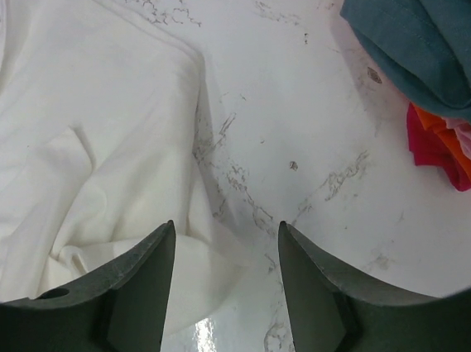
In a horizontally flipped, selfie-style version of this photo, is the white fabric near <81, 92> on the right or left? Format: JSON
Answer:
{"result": "right"}
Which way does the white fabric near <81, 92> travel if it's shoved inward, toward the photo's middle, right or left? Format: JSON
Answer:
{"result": "right"}
